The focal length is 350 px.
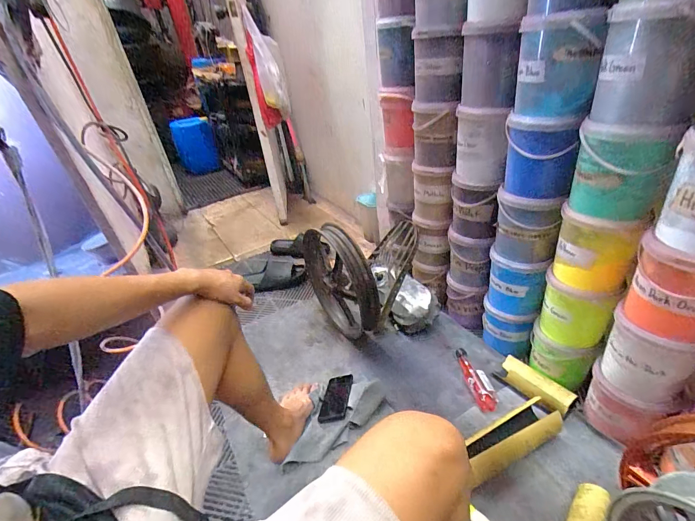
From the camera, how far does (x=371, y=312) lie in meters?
1.178

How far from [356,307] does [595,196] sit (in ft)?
2.807

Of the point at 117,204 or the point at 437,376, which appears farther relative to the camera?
the point at 437,376

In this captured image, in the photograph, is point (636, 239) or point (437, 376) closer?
point (636, 239)

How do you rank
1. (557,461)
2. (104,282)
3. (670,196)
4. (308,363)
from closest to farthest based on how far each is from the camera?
(104,282) < (670,196) < (557,461) < (308,363)

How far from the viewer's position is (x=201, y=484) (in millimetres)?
486

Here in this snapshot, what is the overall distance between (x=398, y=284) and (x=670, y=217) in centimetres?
71.5

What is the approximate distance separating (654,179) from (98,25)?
7.754ft

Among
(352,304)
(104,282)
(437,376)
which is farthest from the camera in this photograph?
(352,304)

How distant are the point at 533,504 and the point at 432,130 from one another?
90.4 centimetres

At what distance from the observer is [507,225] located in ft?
2.749

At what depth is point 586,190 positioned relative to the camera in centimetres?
64.8

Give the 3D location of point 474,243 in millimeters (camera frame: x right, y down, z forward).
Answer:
(360, -48, 982)

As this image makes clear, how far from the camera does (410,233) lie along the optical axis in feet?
3.847

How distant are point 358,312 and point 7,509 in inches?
43.63

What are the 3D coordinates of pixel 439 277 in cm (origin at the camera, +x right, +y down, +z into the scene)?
(31.5, 5.9, 119.0)

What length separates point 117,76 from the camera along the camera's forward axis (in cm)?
198.6

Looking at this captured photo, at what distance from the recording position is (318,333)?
1233 millimetres

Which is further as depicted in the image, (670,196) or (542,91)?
(542,91)

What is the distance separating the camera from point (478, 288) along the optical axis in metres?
1.031

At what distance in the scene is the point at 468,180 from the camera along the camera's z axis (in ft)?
3.005

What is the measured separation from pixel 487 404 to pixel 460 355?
0.578 ft

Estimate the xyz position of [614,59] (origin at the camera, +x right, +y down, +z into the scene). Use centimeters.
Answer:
(41.4, -31.1, 54.0)
